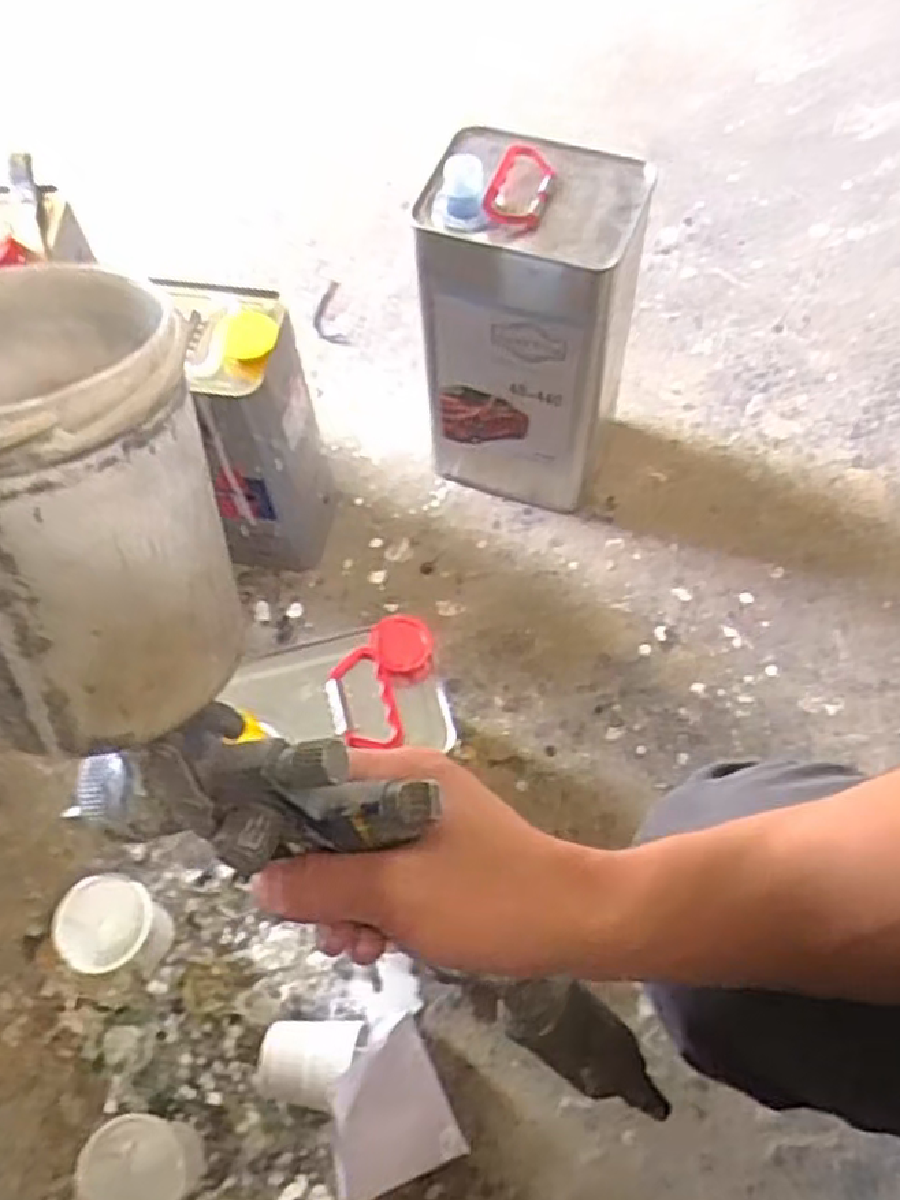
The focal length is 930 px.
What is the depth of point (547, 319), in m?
0.75
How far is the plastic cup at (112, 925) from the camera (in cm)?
70.9
